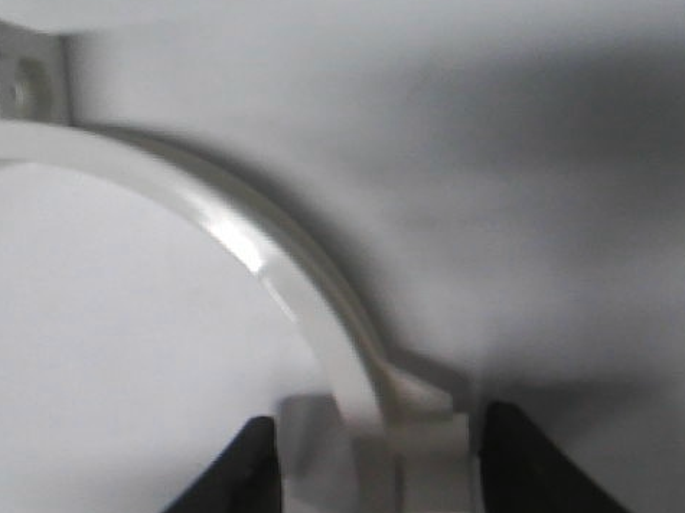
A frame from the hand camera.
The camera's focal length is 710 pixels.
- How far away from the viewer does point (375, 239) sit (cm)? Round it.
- Approx. 12 centimetres
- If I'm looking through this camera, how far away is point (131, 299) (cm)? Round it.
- Approx. 13 centimetres
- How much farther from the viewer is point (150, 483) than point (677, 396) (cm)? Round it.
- Approx. 2 centimetres
